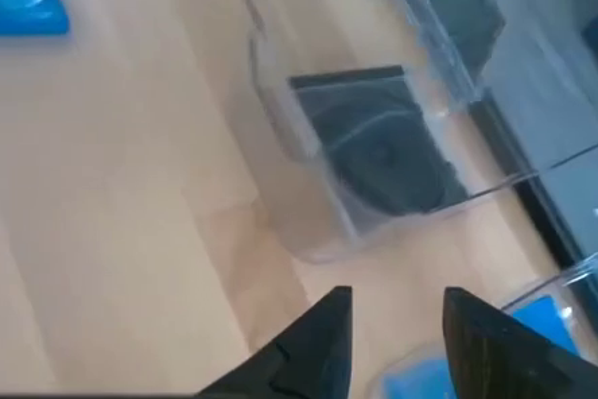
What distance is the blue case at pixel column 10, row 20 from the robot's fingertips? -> Roughly 30.6 cm.
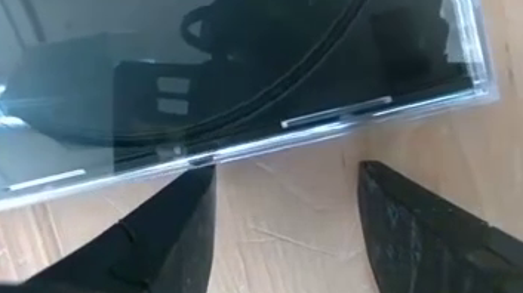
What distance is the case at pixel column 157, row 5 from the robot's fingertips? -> Roughly 5.0 cm.
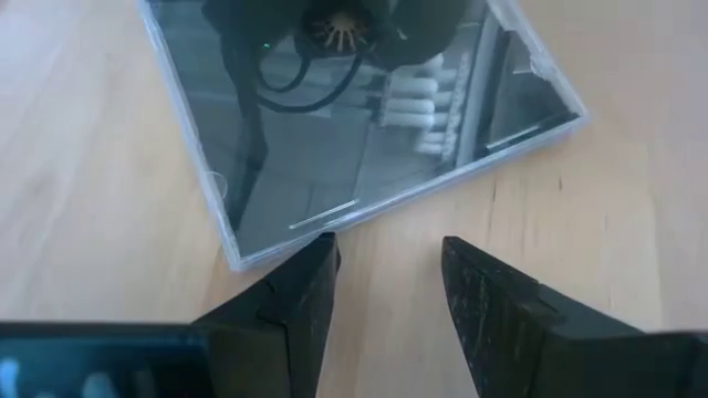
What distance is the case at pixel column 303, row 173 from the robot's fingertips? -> Roughly 4.1 cm.
